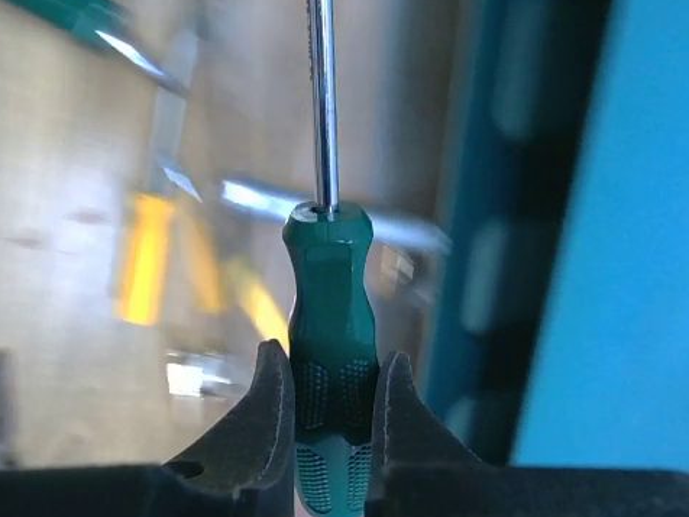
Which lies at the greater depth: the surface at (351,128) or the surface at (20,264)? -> The surface at (351,128).
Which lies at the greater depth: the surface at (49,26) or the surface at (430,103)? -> The surface at (430,103).
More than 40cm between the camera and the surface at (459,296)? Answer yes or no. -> No.
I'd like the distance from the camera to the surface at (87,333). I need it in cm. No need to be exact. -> 31cm.
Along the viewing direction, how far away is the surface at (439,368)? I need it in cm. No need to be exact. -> 31cm.
